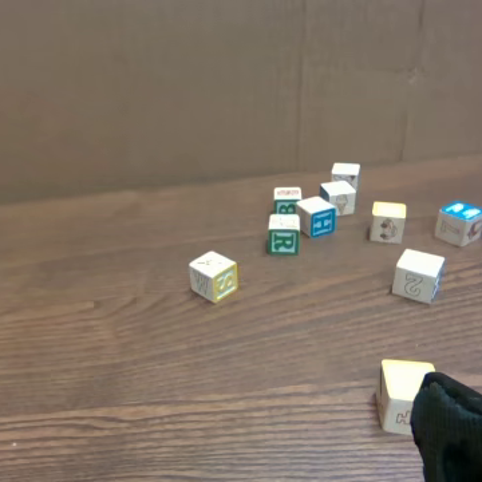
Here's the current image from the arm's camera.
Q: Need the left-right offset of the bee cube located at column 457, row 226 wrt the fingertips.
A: Right 26.5 centimeters
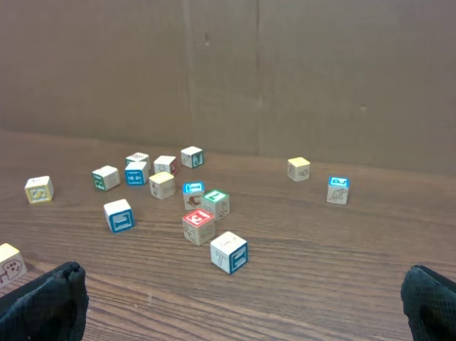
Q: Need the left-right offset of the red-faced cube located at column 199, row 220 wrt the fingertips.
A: Left 6.8 centimeters
